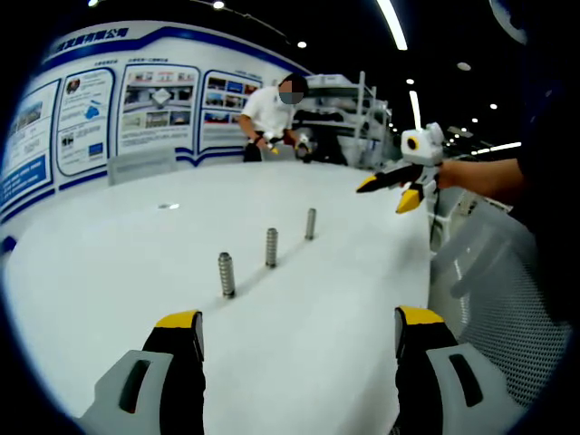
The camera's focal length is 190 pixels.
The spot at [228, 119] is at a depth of 2.130 m.
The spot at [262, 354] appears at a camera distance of 0.144 m.
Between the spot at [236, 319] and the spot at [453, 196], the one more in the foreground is the spot at [236, 319].
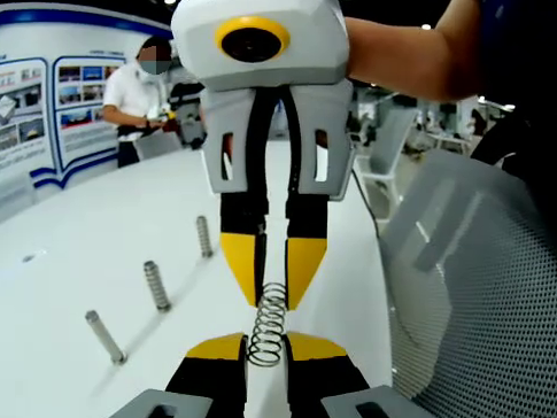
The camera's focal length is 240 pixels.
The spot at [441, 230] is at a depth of 0.230 m.
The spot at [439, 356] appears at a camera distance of 0.146 m.
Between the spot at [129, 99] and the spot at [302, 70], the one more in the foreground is the spot at [302, 70].
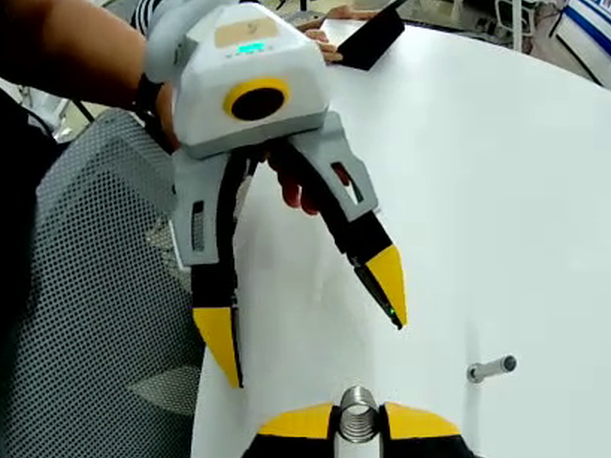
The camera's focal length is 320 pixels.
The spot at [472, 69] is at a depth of 0.443 m.
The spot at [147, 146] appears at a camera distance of 0.218 m.
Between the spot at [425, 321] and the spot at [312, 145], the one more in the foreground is the spot at [312, 145].
